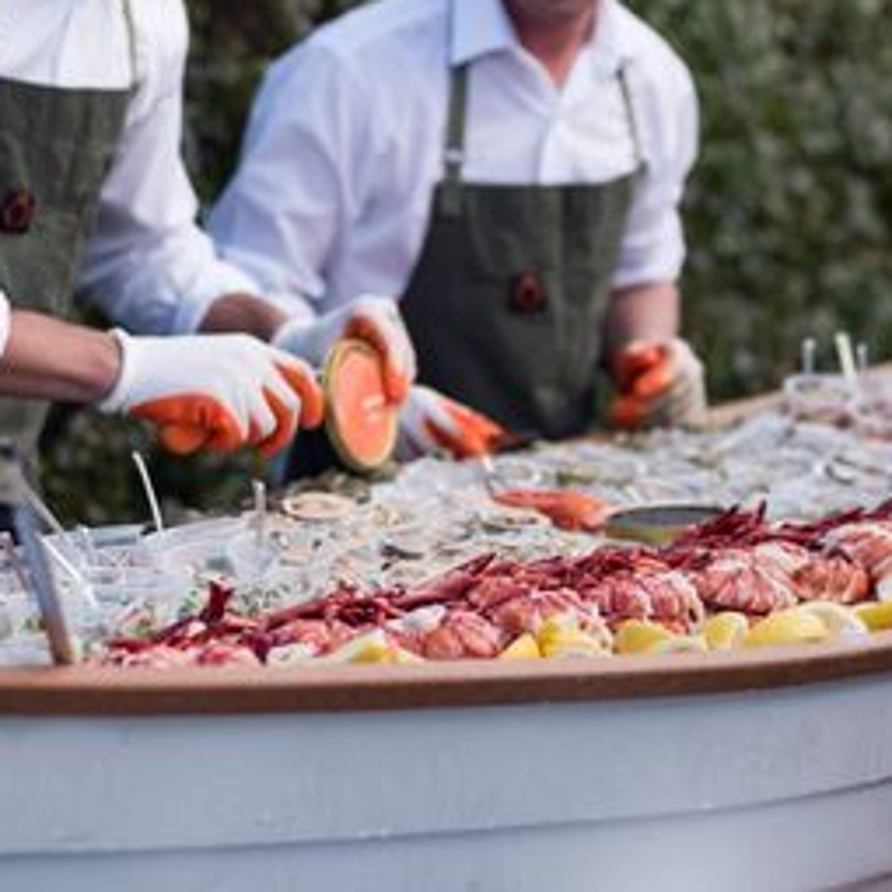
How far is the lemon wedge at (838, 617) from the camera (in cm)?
301.0
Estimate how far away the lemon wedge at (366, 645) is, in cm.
272.6
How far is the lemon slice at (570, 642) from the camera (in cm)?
280.5
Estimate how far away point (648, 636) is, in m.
2.88
